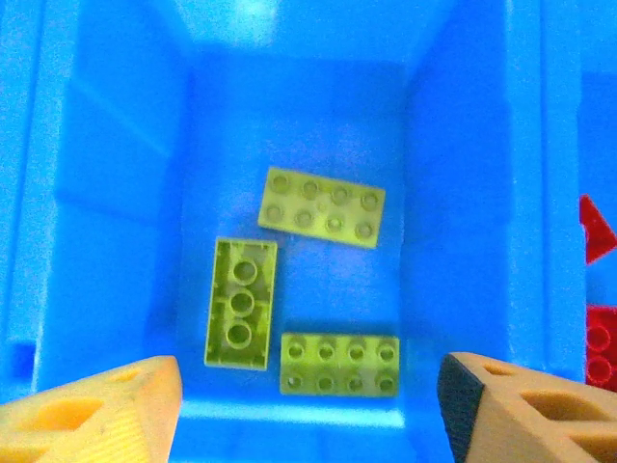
(1) If the arm jogs its gripper a bit to the right in the camera image, does that move it toward or away from the red lego near (601, 236)?
Solution: toward
(2) In a left-right mirrored copy of the photo, which side of the red lego near (601, 236) is the lime green lego near (305, 204) on, right or left?
Solution: right
(3) If the camera turned away from the blue tray near (152, 115) by mistake, from which edge of the view would the blue tray near (152, 115) leave, right or left?
Solution: left
(4) Ranked by vertical place in the image, with rank 1 nearest the top edge, which of the red lego near (601, 236) or the green brick near (320, 364) has the higher-numbered rank?
Solution: the green brick
(5) If you convert top-origin pixel y to y-up coordinates using y' = height - y, which has the larger y', the green brick near (320, 364) or the red lego near (601, 236)?
Solution: the red lego
